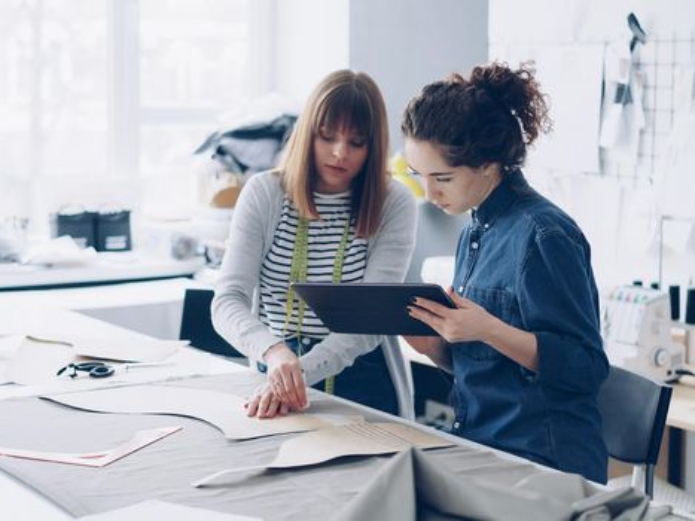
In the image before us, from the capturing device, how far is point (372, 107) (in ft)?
7.95

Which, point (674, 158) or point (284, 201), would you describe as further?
point (674, 158)

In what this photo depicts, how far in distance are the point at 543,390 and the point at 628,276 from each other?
5.12 feet

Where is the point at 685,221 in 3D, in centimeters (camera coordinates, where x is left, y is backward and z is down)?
(-94, -322, -11)

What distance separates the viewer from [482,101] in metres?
1.98

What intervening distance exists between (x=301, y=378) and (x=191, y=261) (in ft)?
7.16

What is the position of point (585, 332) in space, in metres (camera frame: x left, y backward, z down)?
(-0.39, -1.91, 0.12)

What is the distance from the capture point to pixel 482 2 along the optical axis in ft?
14.3

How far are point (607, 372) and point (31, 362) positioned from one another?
46.0 inches

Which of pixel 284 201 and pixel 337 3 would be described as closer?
pixel 284 201

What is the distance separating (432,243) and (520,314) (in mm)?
2118

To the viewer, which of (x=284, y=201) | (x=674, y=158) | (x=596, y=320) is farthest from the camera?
(x=674, y=158)

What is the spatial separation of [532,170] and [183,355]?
1627mm

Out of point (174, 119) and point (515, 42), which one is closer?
point (515, 42)

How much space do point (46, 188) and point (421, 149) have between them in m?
2.48

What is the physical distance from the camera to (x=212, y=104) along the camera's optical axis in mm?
4617

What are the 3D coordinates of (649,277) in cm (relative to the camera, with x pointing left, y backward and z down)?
(-87, -335, 5)

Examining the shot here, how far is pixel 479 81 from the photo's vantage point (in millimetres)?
2011

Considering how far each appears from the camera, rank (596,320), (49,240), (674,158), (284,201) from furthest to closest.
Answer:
(49,240) → (674,158) → (284,201) → (596,320)

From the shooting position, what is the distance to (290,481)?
1.63 metres

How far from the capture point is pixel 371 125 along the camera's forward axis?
242 centimetres

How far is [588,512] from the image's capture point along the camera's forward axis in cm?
136

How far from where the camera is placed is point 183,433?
1870 millimetres
